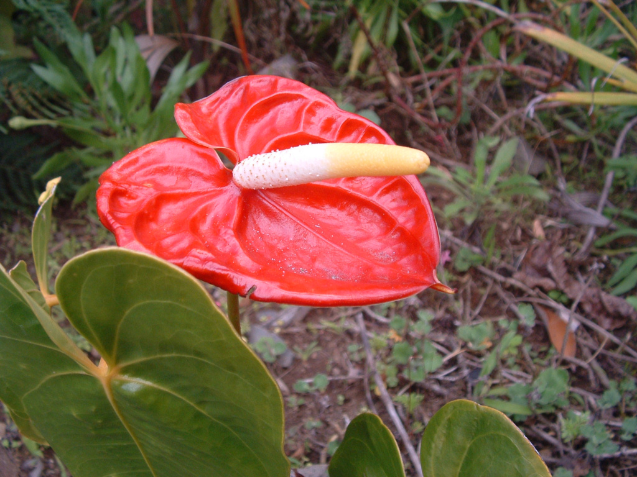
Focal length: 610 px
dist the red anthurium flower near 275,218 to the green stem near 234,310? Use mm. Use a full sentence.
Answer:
The actual distance between the red anthurium flower near 275,218 and the green stem near 234,310 is close to 40 mm.
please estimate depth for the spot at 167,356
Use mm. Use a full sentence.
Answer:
The range from the camera to the spot at 167,356 is 190 mm.
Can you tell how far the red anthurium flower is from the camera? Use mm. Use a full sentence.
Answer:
Seen from the camera, the red anthurium flower lies at a depth of 229 mm.
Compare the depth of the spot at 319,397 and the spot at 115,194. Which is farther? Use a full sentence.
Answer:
Of the spot at 319,397 and the spot at 115,194, the one sitting further away is the spot at 319,397.
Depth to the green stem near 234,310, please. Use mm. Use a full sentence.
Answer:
From the look of it, the green stem near 234,310 is 237 mm from the camera.
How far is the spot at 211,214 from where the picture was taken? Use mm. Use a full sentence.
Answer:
From the look of it, the spot at 211,214 is 218 mm from the camera.
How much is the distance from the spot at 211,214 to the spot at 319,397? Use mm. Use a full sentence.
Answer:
The distance from the spot at 211,214 to the spot at 319,397 is 169 mm.
